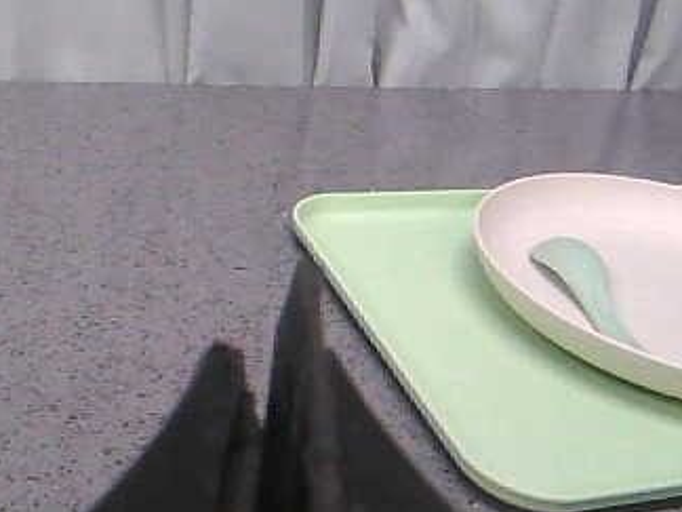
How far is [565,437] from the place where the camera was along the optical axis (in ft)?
1.50

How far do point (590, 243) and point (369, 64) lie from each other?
30.5 cm

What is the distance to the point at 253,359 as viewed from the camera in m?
0.48

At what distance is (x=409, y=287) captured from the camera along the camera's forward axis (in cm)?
55.5

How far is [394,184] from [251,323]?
0.21 m

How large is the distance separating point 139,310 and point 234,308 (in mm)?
48

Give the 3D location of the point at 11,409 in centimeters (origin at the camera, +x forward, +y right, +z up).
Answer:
(42.0, -13.4, -6.3)

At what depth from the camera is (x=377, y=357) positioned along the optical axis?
49.7cm

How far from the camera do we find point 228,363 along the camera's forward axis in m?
0.12

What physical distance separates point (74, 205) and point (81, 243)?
1.87 inches

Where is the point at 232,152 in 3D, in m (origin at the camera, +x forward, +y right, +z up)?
(0.696, -0.074, 0.070)

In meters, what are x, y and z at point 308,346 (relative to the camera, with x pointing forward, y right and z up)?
(0.115, -0.004, -0.010)

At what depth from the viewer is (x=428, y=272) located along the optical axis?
576 millimetres

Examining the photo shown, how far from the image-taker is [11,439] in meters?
0.40

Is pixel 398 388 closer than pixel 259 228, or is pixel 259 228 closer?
pixel 398 388

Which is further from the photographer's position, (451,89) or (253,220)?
(451,89)

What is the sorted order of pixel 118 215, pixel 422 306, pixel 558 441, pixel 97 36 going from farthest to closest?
pixel 97 36 → pixel 118 215 → pixel 422 306 → pixel 558 441

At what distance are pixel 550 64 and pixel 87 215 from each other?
1.647ft

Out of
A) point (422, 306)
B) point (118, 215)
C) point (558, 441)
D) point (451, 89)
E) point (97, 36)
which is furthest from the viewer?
point (451, 89)

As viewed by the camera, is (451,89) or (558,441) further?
(451,89)

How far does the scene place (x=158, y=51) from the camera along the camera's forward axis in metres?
0.79

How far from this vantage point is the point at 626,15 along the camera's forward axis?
0.93m

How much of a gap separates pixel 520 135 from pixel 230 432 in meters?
0.73
